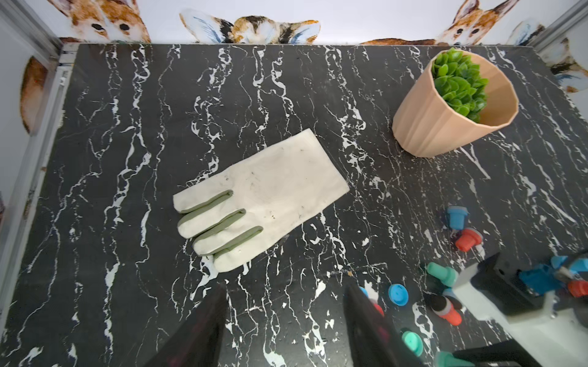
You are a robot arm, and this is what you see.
Along its longest axis, the white glove measures 24.8 cm.
From the image, the width of the white glove is estimated at 13.4 cm.
The real-world length of the green succulent comes to approximately 9.9 cm.
Between the beige pot at x=439, y=126 and the green succulent at x=457, y=85, the distance is 5.7 cm.
